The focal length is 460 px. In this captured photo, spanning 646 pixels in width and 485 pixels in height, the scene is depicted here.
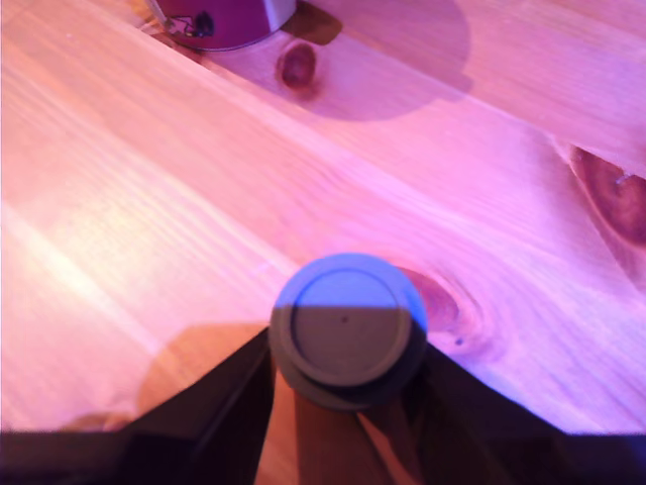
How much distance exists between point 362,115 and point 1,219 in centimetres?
15.1

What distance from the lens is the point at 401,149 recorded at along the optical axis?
0.180 m

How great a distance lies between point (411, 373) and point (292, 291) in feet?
0.110

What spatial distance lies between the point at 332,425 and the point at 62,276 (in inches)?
4.43

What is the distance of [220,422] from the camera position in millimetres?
84

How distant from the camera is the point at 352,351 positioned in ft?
0.336

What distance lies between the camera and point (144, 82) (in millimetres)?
210

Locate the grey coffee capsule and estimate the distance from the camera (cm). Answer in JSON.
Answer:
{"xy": [344, 327], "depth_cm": 10.5}

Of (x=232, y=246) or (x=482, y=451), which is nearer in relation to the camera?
(x=482, y=451)

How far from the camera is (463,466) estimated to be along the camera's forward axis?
8.4 centimetres

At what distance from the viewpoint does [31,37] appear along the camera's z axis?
0.762 feet

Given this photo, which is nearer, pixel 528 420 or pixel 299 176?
pixel 528 420

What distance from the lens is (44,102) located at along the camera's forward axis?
211 millimetres

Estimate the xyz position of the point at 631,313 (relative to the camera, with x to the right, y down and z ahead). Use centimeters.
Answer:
(9.5, 2.2, 14.4)

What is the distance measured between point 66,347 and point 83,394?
1.9 cm

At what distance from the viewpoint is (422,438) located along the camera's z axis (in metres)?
0.107

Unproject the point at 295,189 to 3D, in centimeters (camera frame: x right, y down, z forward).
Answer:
(-1.3, -2.0, 17.6)

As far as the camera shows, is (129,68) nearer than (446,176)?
No
